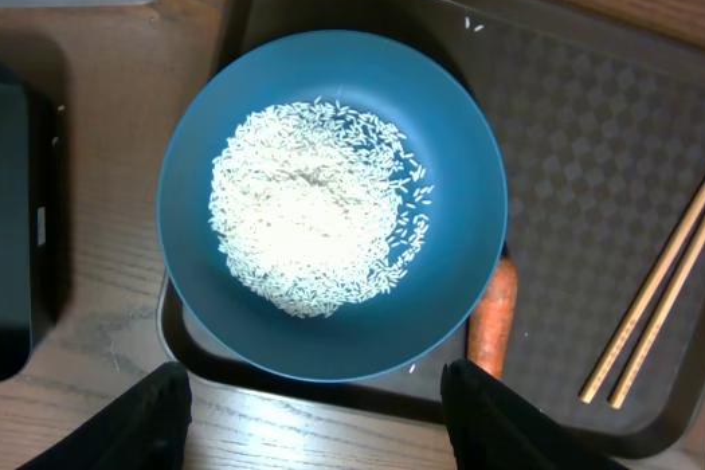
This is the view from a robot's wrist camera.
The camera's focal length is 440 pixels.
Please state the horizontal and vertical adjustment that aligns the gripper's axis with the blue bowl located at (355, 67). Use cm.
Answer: 2.3 right, 4.3 up
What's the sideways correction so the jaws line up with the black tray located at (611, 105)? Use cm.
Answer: 20.9 right
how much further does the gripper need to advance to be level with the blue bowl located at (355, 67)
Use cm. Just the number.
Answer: 21.4
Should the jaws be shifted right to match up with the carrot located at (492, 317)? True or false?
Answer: true
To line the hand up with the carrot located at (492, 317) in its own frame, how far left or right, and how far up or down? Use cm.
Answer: 11.7 right, 11.0 down
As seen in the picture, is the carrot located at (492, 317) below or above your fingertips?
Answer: above
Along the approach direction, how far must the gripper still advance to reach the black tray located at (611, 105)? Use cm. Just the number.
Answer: 24.4
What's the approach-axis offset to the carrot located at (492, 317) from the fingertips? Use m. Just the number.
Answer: 0.166
